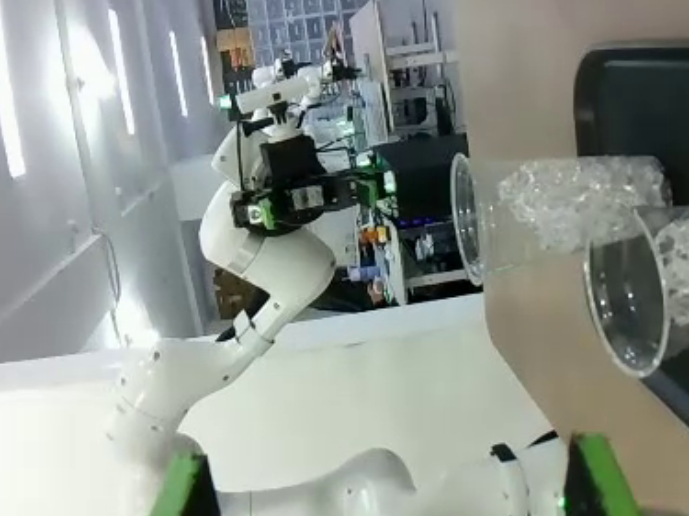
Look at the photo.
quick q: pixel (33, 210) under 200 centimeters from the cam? no
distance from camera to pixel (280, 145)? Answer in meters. around 0.664 meters
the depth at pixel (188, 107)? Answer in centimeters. around 661.9 centimeters
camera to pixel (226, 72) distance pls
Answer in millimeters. around 6741 millimeters
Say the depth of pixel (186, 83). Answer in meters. around 6.520 meters
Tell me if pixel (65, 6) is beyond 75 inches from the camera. yes
